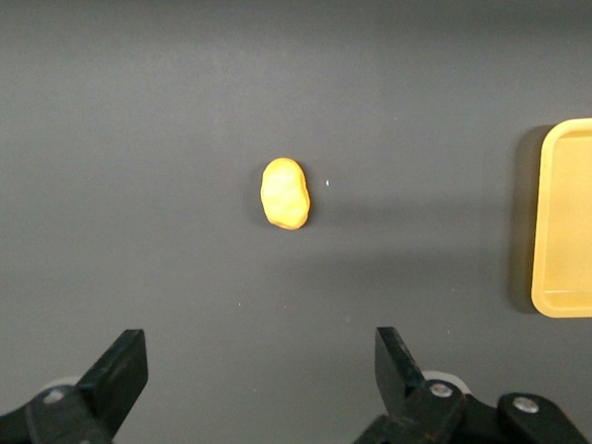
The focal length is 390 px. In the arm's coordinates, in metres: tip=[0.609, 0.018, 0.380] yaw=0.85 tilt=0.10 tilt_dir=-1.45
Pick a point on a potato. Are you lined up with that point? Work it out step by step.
Potato: at (285, 194)
Going straight down, the gripper lands at: (295, 212)
Error right in the image ~ -0.011 m
Error up in the image ~ 0.022 m
Image right, in the arm's axes = (cos(yaw), sin(yaw)) = (cos(0.85), sin(0.85)) = (0.660, 0.751)
Image up, in the arm's axes = (-sin(yaw), cos(yaw)) = (-0.751, 0.660)
Move = error right * image right + error up * image up = -0.011 * (0.660, 0.751) + 0.022 * (-0.751, 0.660) = (-0.024, 0.006) m
Goal = tip + move = (0.609, 0.018) + (-0.024, 0.006) = (0.585, 0.024) m
Length of the move = sqrt((-0.024)**2 + 0.006**2) = 0.025 m
Lined up (within 0.02 m)? 0.025 >= 0.02, so no
